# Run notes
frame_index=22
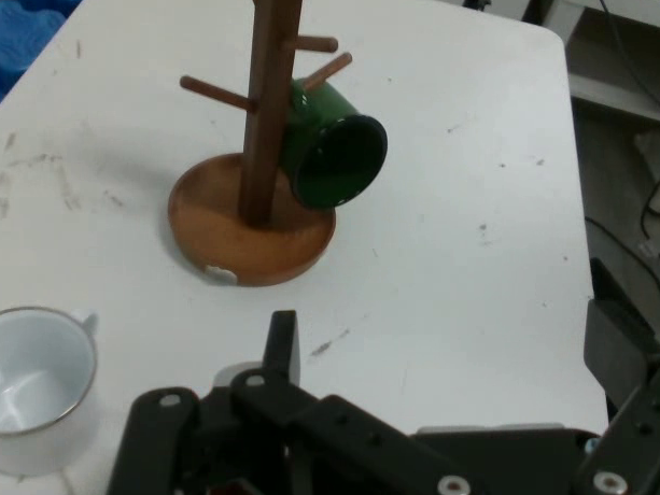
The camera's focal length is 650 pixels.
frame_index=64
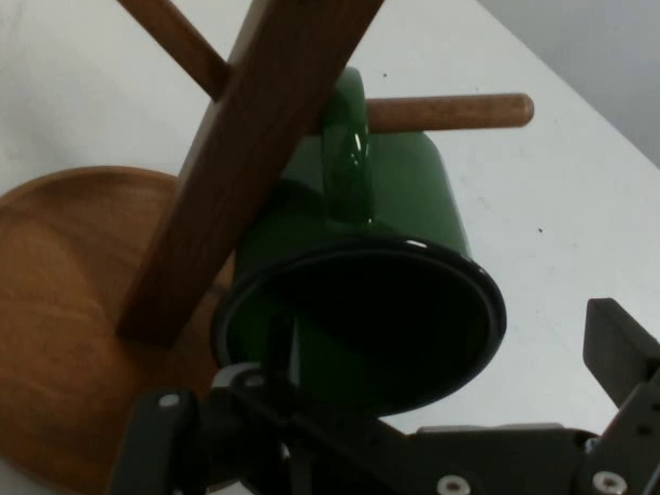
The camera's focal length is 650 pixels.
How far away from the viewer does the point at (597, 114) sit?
Estimated at 59.9 centimeters.

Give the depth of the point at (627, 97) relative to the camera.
It's roughly 90.9 centimeters from the lens.

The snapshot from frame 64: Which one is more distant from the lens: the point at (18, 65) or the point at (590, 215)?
It's the point at (590, 215).

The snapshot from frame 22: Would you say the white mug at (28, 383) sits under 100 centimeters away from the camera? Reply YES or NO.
YES.

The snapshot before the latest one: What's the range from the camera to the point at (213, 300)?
The depth is 52.6 centimeters.

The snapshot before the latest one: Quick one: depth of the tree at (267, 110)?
Estimated at 47.5 centimeters.

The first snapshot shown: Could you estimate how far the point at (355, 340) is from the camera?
Estimated at 52.6 centimeters.

